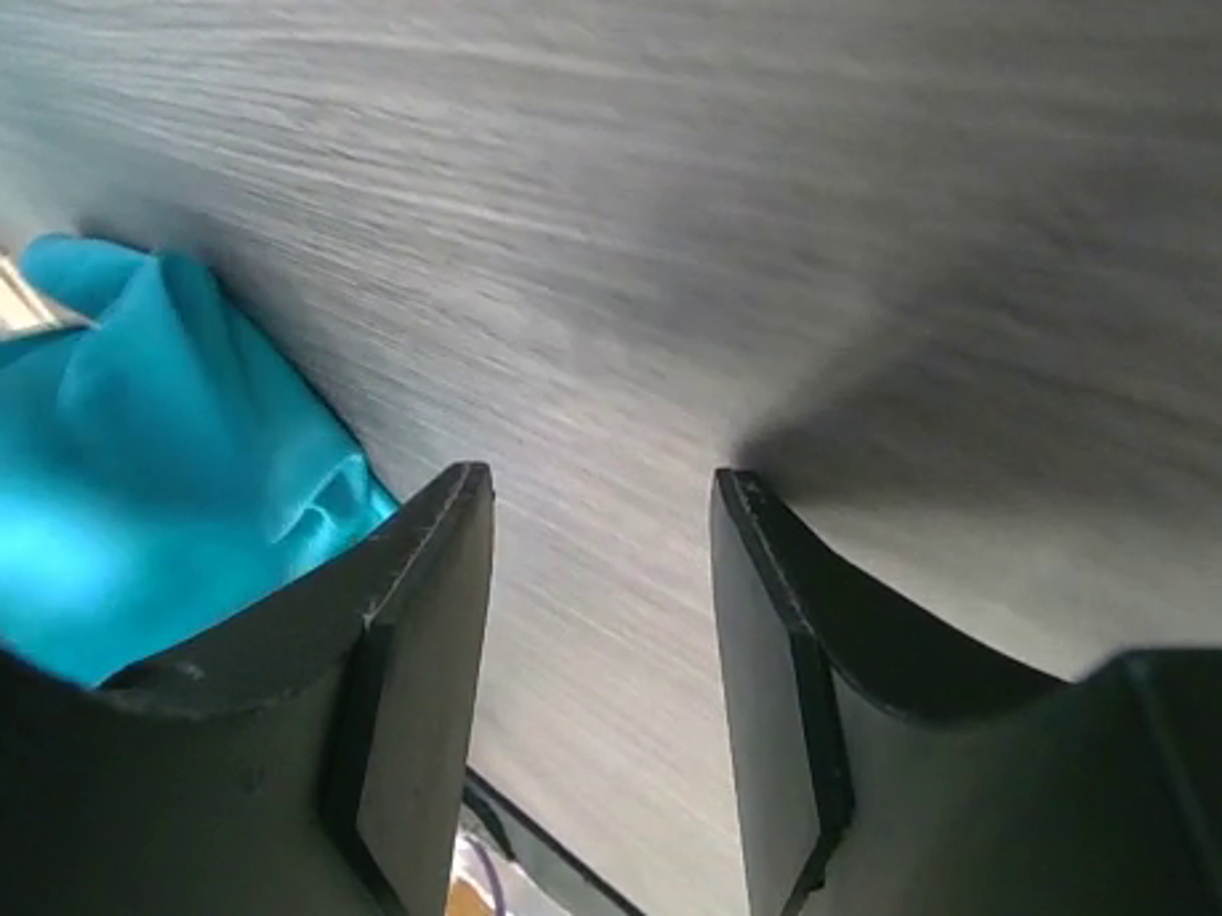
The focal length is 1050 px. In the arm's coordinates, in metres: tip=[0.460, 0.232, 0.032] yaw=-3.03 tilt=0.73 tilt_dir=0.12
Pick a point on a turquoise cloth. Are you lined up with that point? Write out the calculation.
Turquoise cloth: at (75, 496)
Going straight down, the gripper lands at: (660, 417)
Gap right in the image: about -0.111 m
Gap up in the image: about -0.070 m
Image right, in the arm's axes = (cos(yaw), sin(yaw)) = (cos(-3.03), sin(-3.03)) = (-0.994, -0.111)
Image up, in the arm's axes = (-sin(yaw), cos(yaw)) = (0.111, -0.994)
Move = gap right * image right + gap up * image up = -0.111 * (-0.994, -0.111) + (-0.070) * (0.111, -0.994) = (0.103, 0.082) m
New position = tip + move = (0.460, 0.232) + (0.103, 0.082) = (0.563, 0.314) m
Distance to move = sqrt(0.103^2 + 0.082^2) = 0.132 m
Lined up (within 0.02 m)? 0.132 >= 0.02, so no
